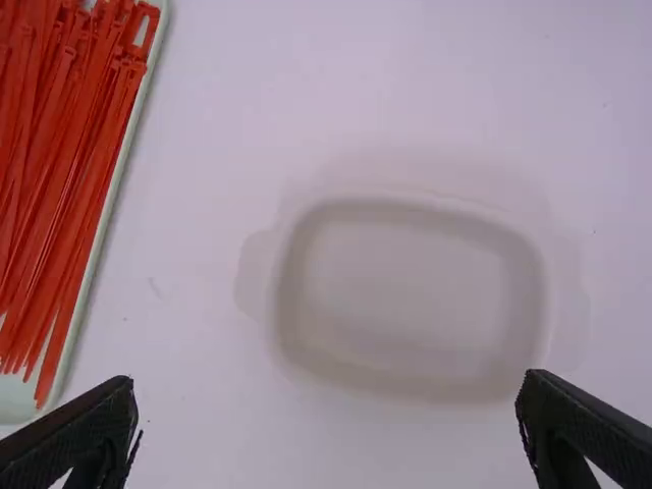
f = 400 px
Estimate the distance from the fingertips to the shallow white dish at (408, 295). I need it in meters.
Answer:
0.223 meters
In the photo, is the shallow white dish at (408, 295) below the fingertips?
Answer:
no
